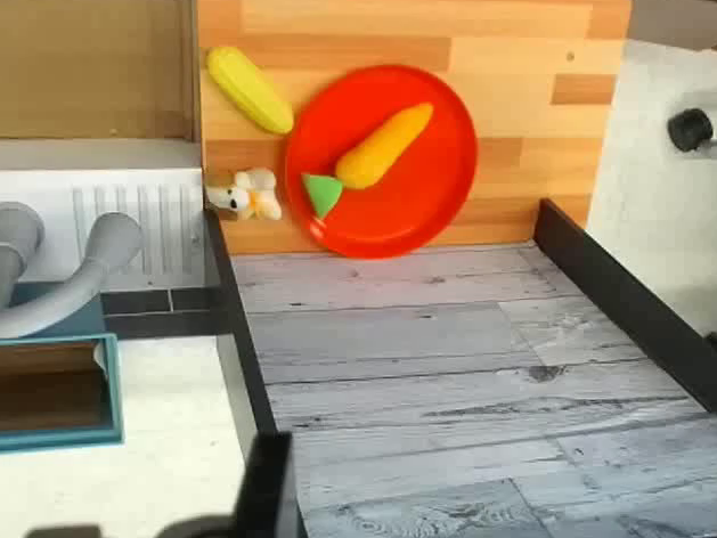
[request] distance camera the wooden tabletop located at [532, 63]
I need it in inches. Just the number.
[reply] 30.4
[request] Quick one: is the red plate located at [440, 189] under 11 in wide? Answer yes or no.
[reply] Yes.
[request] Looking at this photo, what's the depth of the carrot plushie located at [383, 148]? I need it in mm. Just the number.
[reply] 759
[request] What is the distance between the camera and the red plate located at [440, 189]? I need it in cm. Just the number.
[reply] 80.2
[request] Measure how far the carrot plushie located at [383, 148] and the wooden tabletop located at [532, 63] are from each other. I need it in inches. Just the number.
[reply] 6.3
